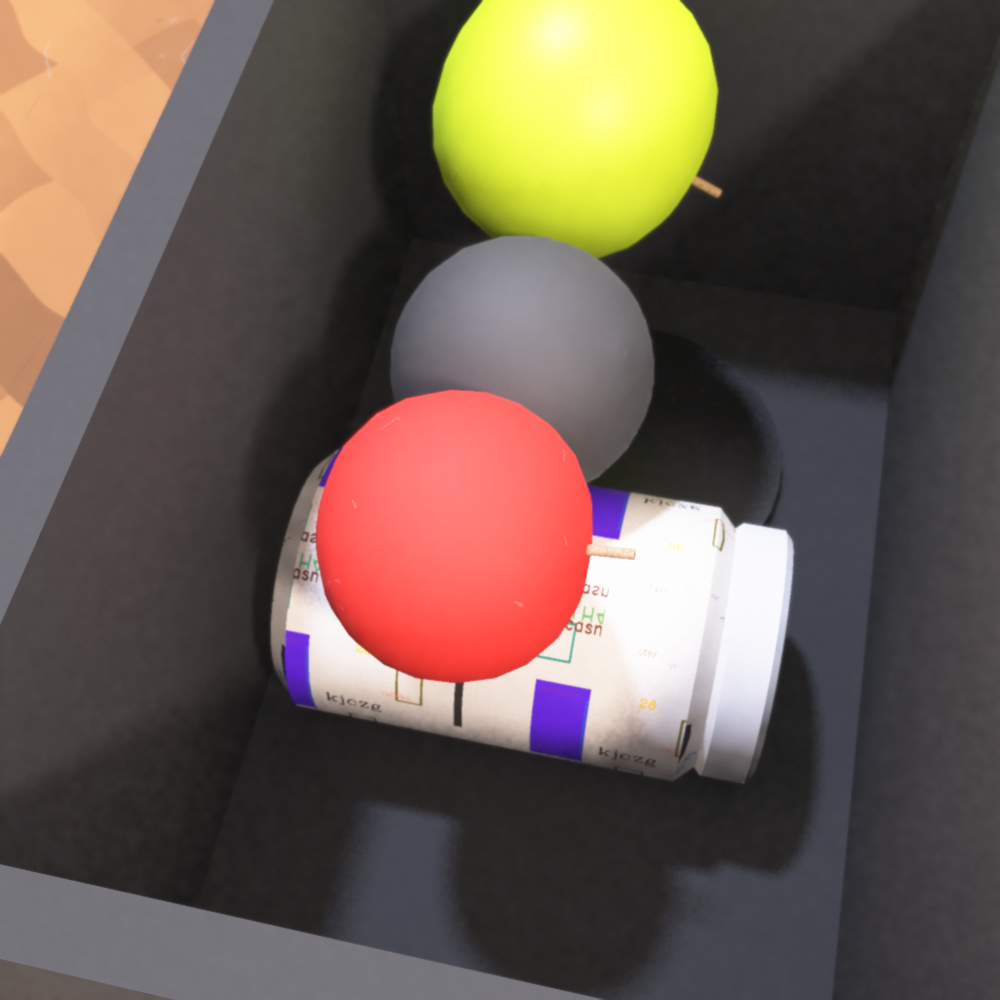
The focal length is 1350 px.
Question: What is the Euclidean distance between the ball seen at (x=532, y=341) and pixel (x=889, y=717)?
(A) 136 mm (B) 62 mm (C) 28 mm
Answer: (A)

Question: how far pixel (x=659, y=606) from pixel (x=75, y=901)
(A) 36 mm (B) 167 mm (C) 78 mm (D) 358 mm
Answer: (B)

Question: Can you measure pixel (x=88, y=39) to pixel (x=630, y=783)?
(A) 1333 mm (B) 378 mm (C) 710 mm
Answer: (B)

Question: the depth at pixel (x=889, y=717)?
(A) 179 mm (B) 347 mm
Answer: (B)

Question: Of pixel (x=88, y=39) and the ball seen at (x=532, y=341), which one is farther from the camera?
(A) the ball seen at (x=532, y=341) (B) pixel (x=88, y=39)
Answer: (B)

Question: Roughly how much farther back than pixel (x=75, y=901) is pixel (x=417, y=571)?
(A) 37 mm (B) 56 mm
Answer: (B)

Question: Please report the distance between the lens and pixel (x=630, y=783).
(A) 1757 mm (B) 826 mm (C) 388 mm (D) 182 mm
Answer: (C)

